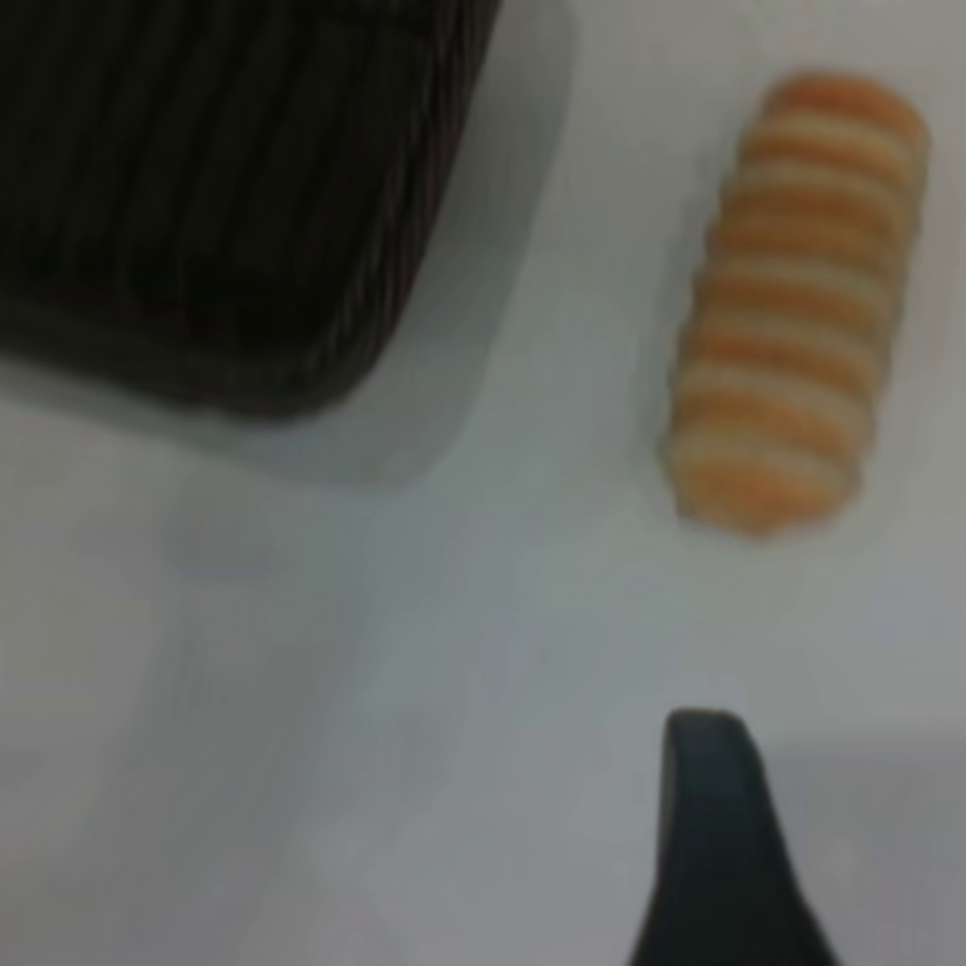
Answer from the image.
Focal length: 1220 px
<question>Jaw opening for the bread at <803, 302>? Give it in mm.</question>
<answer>63 millimetres.</answer>
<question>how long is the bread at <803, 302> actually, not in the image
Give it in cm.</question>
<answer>14.9 centimetres.</answer>
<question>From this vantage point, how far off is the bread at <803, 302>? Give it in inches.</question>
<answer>14.6 inches.</answer>
